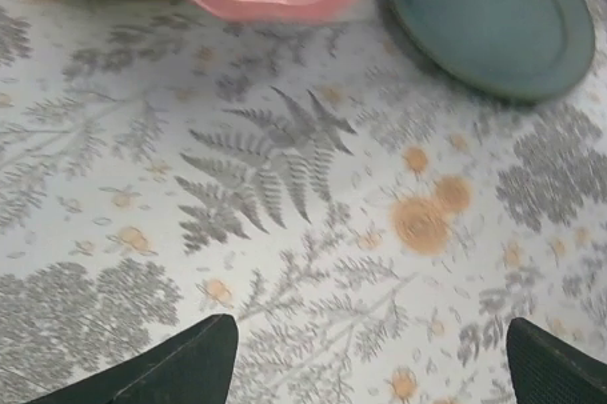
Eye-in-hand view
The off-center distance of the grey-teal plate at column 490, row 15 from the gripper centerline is 10.7 cm to the right.
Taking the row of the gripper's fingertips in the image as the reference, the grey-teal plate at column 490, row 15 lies above it.
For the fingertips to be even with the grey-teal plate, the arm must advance 40.2 cm.
